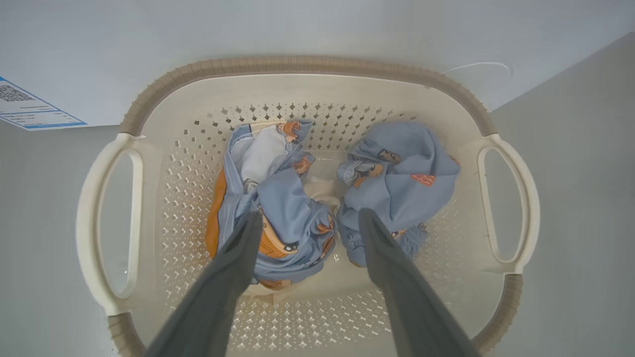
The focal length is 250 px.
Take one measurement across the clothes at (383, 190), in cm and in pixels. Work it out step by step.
Actual size ~ 10.0 cm
Edges: (341, 164), (427, 219)
Apparent size = sqrt((427 - 341)**2 + (219 - 164)**2) = 102 px
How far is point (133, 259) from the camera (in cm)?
15.9
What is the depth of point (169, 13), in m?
0.133
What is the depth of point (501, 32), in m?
0.176
